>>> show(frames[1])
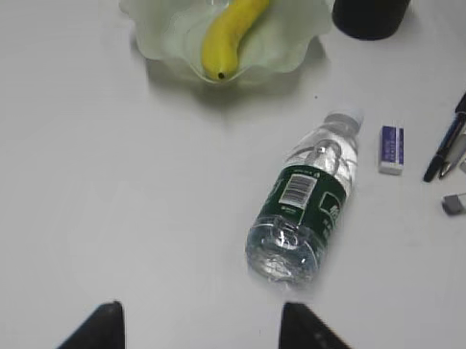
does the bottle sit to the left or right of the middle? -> Right.
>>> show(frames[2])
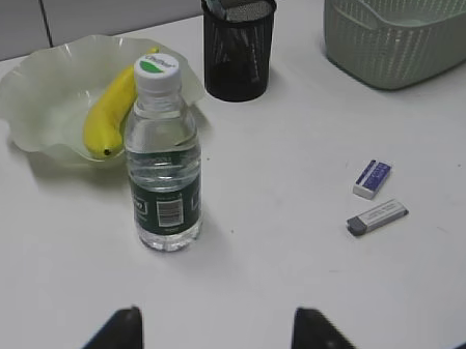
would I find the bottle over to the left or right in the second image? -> Left.
